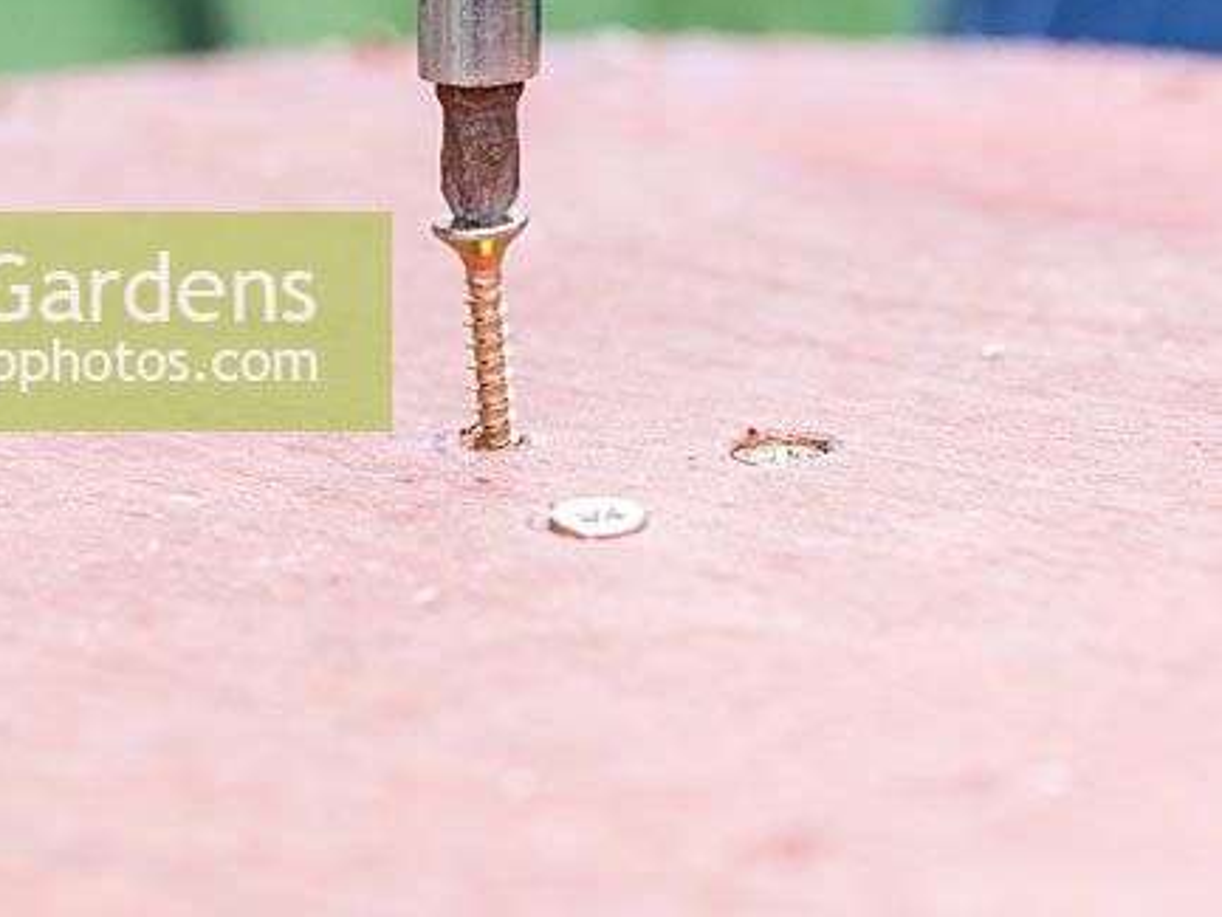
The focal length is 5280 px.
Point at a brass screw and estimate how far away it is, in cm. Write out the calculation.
Position in the image: (486, 325)
Edges: (481, 229), (495, 450)
Apparent size = sqrt((495 - 481)^2 + (450 - 229)^2) = 221 px
Real size ≈ 1.9 cm
Depth = focal length * real size / apparent size = 5280 * 1.9 / 221 = 45.4 cm
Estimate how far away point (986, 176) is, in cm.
56.4
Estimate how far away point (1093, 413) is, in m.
0.471
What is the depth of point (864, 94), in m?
0.600
